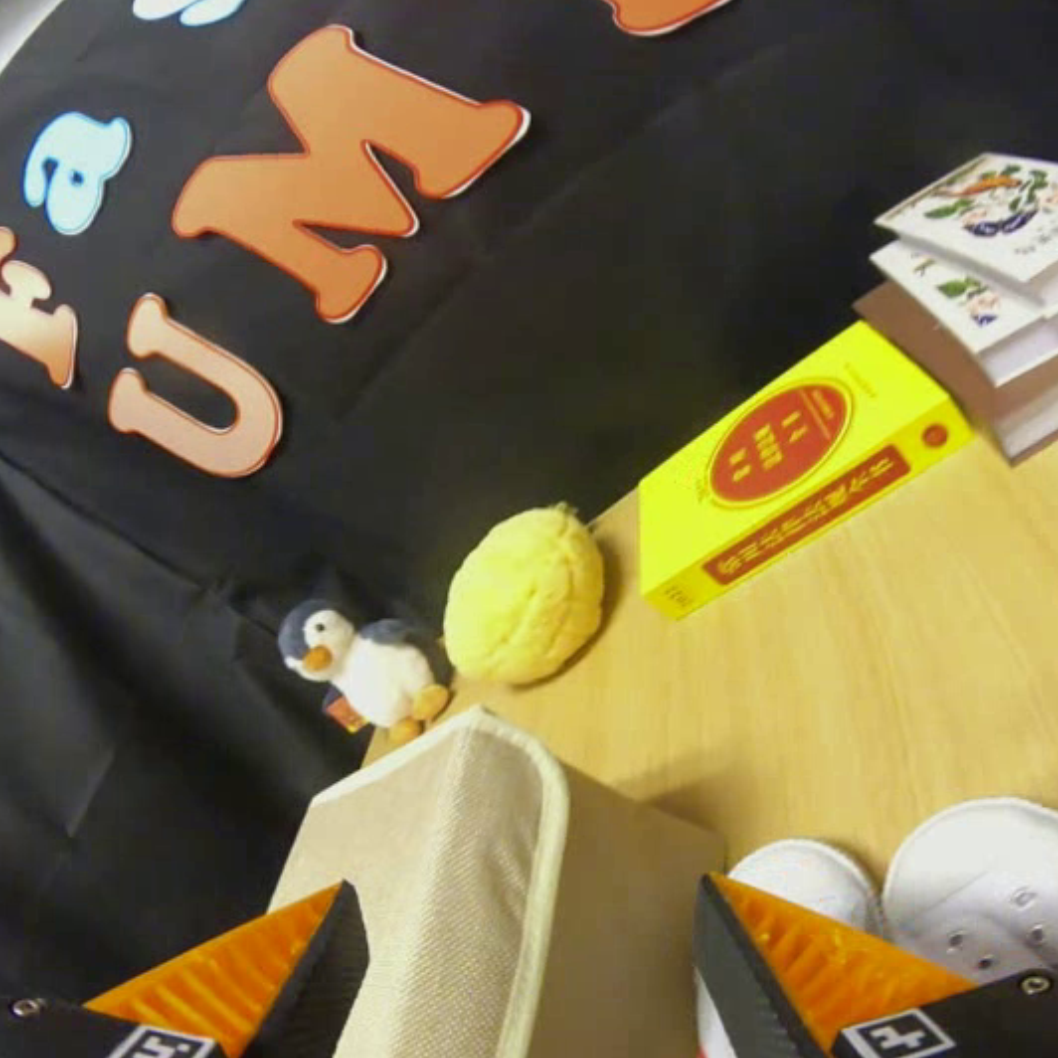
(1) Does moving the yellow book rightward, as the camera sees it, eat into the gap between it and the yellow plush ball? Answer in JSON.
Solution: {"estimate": "no"}
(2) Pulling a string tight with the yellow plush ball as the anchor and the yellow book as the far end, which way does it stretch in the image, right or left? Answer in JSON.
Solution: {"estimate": "right"}
